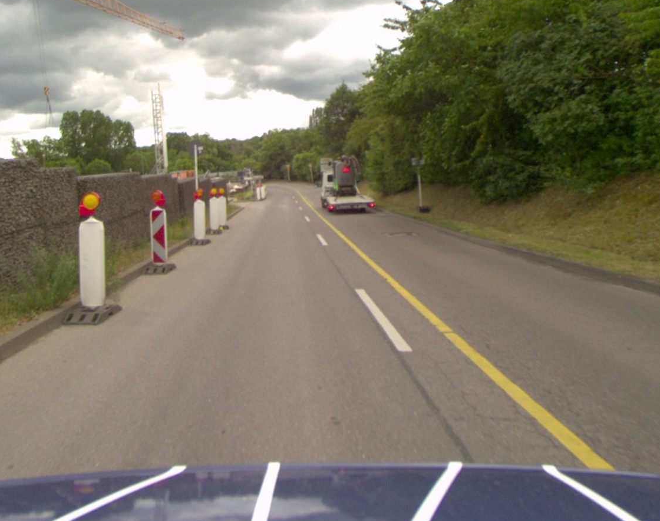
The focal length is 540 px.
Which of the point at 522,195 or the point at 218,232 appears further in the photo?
the point at 218,232

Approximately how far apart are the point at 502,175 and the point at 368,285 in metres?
8.91

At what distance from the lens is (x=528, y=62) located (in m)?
15.3

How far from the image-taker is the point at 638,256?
10.2 metres

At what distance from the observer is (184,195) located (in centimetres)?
1976

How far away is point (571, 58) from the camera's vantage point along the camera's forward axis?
42.7ft

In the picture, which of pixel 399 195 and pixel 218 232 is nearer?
pixel 218 232

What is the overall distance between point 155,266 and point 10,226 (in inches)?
126

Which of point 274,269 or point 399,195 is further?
point 399,195

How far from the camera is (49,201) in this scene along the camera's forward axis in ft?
28.2

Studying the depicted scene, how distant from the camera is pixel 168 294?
855cm

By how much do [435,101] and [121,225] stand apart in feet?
38.9

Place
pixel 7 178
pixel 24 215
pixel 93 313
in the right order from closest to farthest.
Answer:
pixel 93 313 < pixel 7 178 < pixel 24 215

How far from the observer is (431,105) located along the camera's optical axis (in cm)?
1877

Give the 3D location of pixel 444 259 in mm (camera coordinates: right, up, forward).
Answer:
(2354, 65, 11757)

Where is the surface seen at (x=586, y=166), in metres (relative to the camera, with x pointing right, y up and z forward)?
(6.38, 2.45, 14.12)

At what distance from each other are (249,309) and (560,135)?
30.3ft

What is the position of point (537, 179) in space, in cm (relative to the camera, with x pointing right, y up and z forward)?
(603, 245, 1639)

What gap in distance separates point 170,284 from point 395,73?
49.3ft

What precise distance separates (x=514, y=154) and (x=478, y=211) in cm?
342

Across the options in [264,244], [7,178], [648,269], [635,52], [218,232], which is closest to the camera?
[7,178]

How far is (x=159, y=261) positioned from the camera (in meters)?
9.94

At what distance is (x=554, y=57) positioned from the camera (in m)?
13.2
